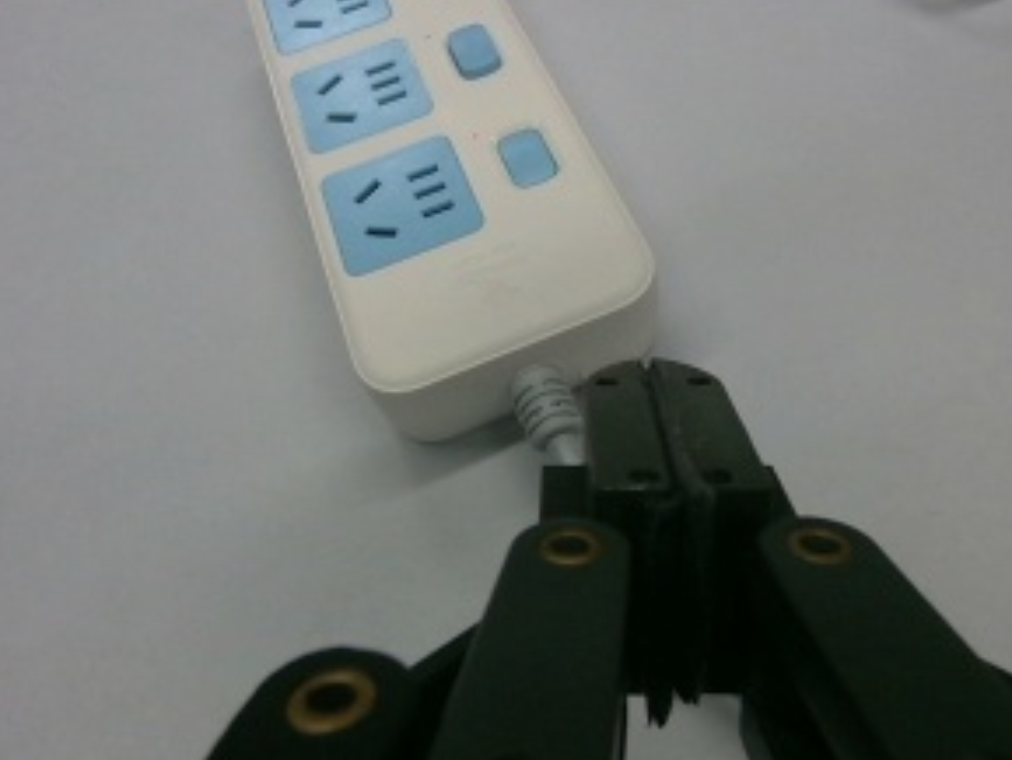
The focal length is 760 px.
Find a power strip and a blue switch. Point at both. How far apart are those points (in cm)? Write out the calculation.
Power strip: pixel (484, 250), depth ≈ 17.4 cm
Blue switch: pixel (527, 152), depth ≈ 18.8 cm
Difference in the image plane ≈ 2.8 cm
Depth difference = 18.8 - 17.4 = 1.4 cm
Distance = √(difference in the image plane² + depth difference²) = √(2.8² + 1.4²) = 3.1 cm
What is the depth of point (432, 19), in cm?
21.5
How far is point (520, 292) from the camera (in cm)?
16.8
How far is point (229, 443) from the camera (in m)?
0.19
